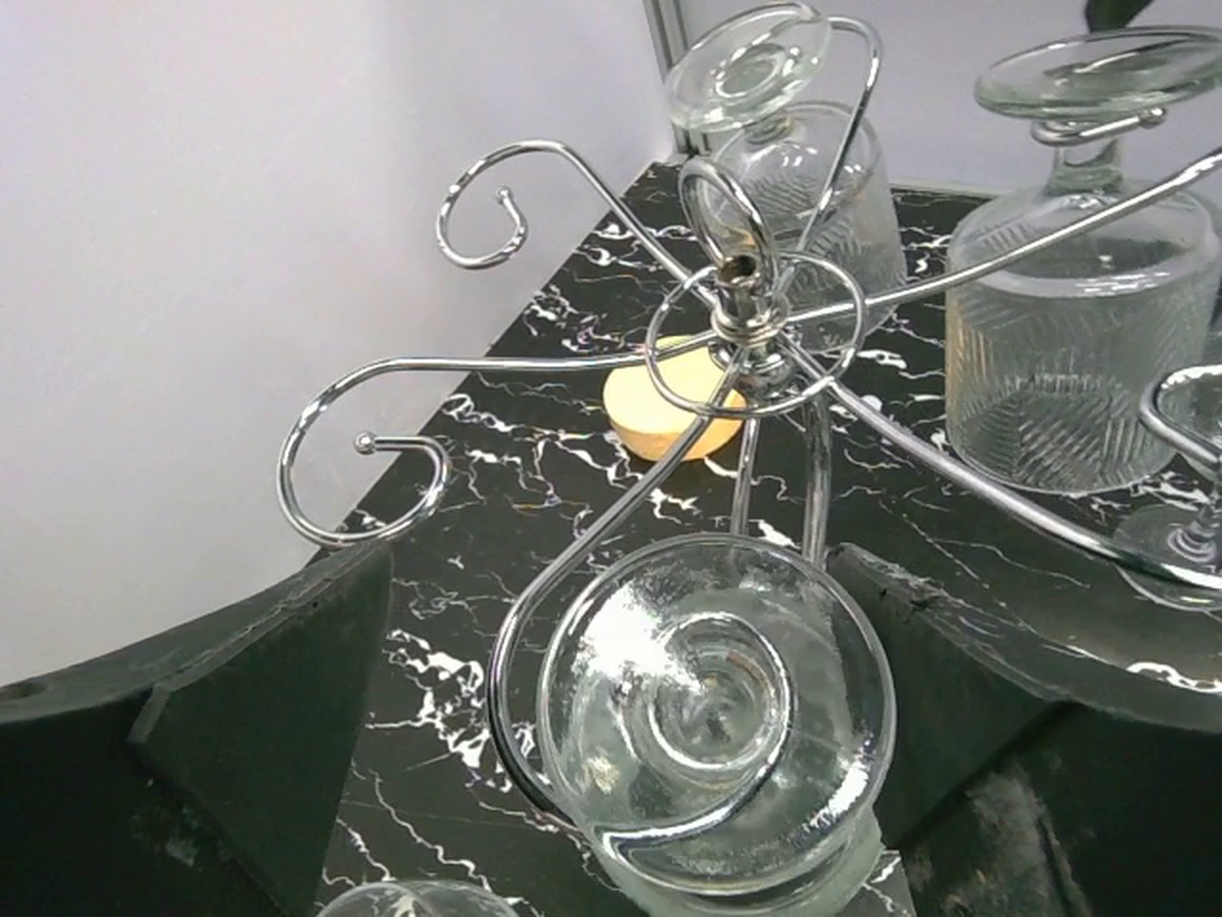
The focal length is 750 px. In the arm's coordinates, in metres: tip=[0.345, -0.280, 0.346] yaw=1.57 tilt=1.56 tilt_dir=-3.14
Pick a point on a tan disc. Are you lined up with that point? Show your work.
Tan disc: pixel (646, 421)
Spot straight below the gripper: (791, 883)
Gap right in the image ≈ -0.061 m
Gap up in the image ≈ 0.306 m
Image right, in the arm's axes = (cos(yaw), sin(yaw)) = (cos(1.57), sin(1.57)) = (0.001, 1.000)
Image up, in the arm's axes = (-sin(yaw), cos(yaw)) = (-1.000, 0.001)
Move = gap right × image right + gap up × image up = -0.061 × (0.001, 1.000) + 0.306 × (-1.000, 0.001) = (-0.306, -0.061) m
Target = tip + move = (0.345, -0.280) + (-0.306, -0.061) = (0.039, -0.341) m
Distance to move = √((-0.306)² + (-0.061)²) = 0.312 m
Lined up (within 0.02 m)? 0.312 ≥ 0.02, so no
